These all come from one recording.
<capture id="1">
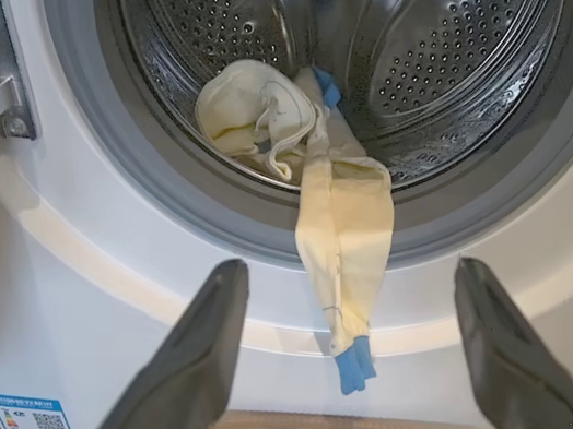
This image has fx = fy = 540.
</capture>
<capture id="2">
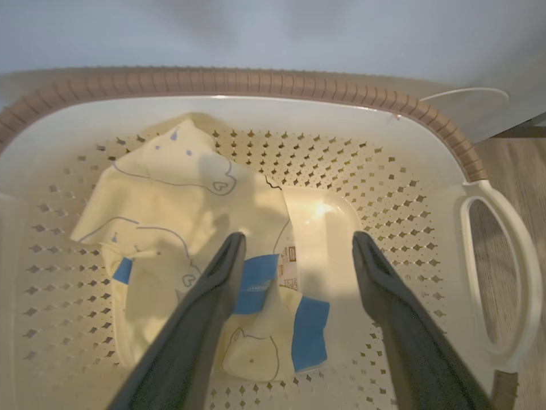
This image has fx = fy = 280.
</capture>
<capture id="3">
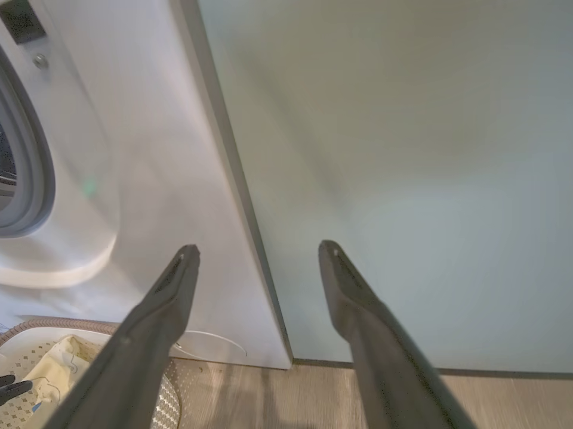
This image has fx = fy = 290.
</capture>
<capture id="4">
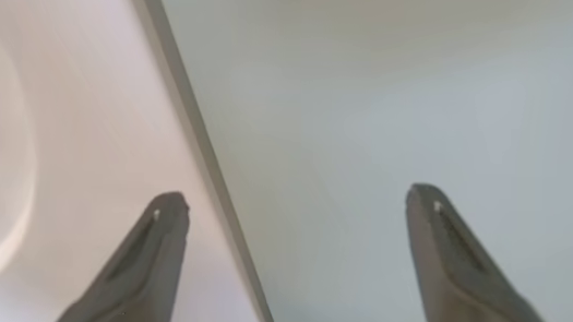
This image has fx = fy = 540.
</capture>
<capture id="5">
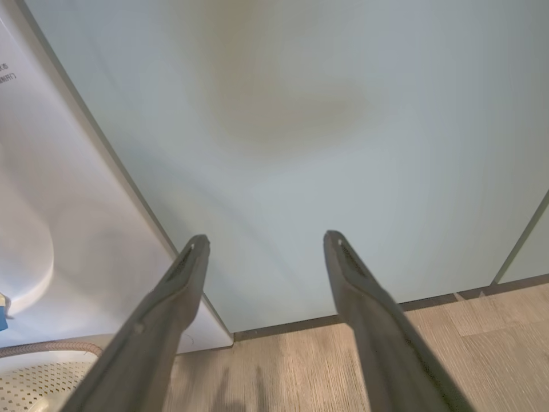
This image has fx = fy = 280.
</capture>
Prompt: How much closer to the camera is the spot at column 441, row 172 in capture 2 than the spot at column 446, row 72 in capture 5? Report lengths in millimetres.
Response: 45 mm

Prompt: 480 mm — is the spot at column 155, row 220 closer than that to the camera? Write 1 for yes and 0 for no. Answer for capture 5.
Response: 1

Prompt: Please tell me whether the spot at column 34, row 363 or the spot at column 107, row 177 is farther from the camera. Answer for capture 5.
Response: the spot at column 34, row 363

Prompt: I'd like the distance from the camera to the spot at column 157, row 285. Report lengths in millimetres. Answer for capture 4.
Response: 86 mm

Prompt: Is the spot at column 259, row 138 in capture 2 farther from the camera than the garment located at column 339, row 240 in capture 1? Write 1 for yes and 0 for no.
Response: 0

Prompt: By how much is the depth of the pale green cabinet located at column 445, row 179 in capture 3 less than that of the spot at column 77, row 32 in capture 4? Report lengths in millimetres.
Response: 65 mm

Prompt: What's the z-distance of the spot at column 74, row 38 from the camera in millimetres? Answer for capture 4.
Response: 247 mm

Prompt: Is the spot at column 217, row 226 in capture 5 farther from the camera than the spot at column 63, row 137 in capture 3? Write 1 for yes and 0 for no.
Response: 1

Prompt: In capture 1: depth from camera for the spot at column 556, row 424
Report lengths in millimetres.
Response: 64 mm

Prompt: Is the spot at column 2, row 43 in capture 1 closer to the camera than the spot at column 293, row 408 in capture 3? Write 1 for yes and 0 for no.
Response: 1

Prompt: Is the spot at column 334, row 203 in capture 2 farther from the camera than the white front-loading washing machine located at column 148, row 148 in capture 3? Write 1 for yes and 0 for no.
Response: 1

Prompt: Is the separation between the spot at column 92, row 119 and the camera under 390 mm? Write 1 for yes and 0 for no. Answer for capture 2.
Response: 1

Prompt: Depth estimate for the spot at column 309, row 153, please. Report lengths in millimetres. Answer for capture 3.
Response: 175 mm

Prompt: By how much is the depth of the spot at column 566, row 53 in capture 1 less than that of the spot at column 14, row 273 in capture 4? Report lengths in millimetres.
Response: 72 mm

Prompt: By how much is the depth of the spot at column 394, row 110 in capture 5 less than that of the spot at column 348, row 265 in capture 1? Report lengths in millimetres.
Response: 175 mm

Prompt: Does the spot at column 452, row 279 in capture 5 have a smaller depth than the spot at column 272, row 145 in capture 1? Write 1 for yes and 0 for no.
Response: 1

